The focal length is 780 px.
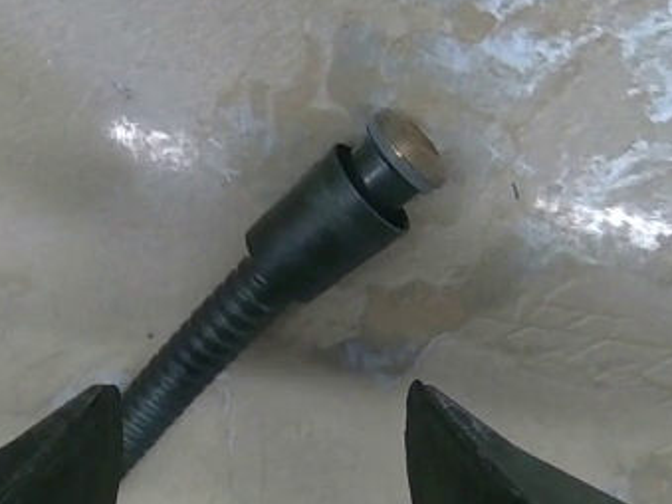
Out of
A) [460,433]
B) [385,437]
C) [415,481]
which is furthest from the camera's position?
[385,437]

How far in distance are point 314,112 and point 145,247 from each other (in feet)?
0.156

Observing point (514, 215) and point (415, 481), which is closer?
point (415, 481)

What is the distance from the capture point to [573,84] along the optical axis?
0.152 meters

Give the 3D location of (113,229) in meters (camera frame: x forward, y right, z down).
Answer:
(0.168, -0.049, -0.005)

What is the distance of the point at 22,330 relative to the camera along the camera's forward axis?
17.9 cm

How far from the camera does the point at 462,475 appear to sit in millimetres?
104

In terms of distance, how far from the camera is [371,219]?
14.3 cm

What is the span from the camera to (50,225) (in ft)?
0.553

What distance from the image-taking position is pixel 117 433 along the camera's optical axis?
138 mm

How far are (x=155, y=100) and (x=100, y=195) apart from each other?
25 mm

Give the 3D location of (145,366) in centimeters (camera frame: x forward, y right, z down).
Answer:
(18.0, -4.5, 2.7)

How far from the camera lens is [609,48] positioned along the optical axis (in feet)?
0.492

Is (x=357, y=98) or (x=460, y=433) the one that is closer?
(x=460, y=433)

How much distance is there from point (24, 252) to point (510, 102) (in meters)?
0.109

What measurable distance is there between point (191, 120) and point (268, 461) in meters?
0.085

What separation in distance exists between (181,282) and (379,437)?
5.9 cm

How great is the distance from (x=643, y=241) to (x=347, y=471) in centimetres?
8.5

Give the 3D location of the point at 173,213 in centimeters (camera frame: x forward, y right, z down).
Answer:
(16.6, -3.5, -0.8)

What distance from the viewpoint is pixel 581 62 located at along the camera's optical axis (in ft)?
0.495

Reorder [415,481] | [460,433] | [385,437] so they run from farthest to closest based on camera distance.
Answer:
[385,437] > [415,481] > [460,433]

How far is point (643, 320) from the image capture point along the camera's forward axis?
0.169 m
